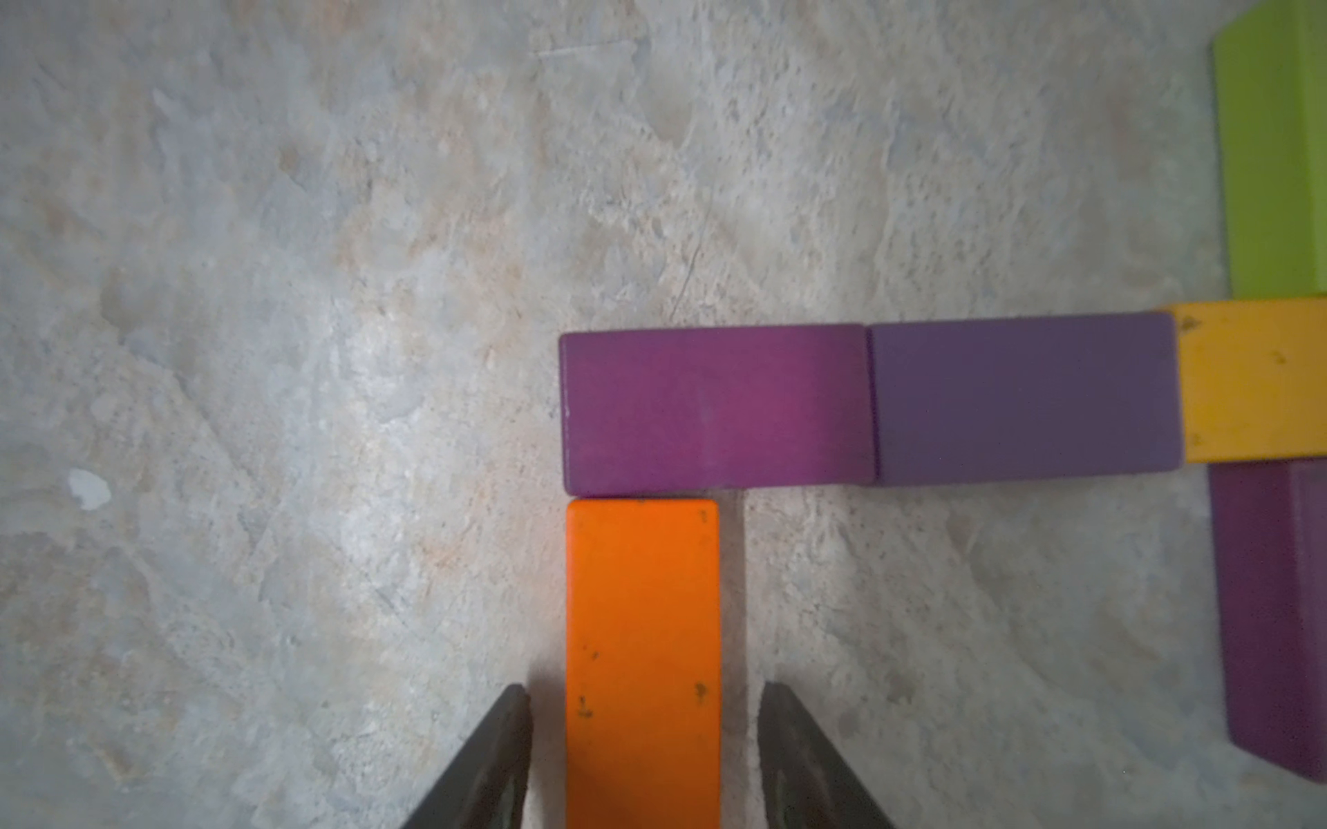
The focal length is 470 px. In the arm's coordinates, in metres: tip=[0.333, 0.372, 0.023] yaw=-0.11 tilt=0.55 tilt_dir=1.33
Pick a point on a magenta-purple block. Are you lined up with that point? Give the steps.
Magenta-purple block: at (717, 409)
Going straight down, the gripper lands at: (645, 704)
Error right in the image: about 0.013 m
Error up in the image: about 0.056 m
Image right, in the arm's axes = (cos(yaw), sin(yaw)) = (cos(-0.11), sin(-0.11)) = (0.994, -0.110)
Image up, in the arm's axes = (-sin(yaw), cos(yaw)) = (0.110, 0.994)
Move = error right * image right + error up * image up = 0.013 * (0.994, -0.110) + 0.056 * (0.110, 0.994) = (0.019, 0.054) m
New position = tip + move = (0.333, 0.372) + (0.019, 0.054) = (0.352, 0.426) m
Distance to move = sqrt(0.019^2 + 0.054^2) = 0.057 m
Lined up (within 0.02 m)? 0.057 >= 0.02, so no
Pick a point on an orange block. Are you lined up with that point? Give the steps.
Orange block: at (642, 646)
Going straight down, the gripper lands at: (645, 704)
Error right in the image: about -0.002 m
Error up in the image: about 0.014 m
Image right, in the arm's axes = (cos(yaw), sin(yaw)) = (cos(-0.11), sin(-0.11)) = (0.994, -0.110)
Image up, in the arm's axes = (-sin(yaw), cos(yaw)) = (0.110, 0.994)
Move = error right * image right + error up * image up = -0.002 * (0.994, -0.110) + 0.014 * (0.110, 0.994) = (0.000, 0.014) m
New position = tip + move = (0.333, 0.372) + (0.000, 0.014) = (0.333, 0.386) m
Distance to move = sqrt(0.000^2 + 0.014^2) = 0.014 m
Lined up (within 0.02 m)? 0.014 < 0.02, so yes
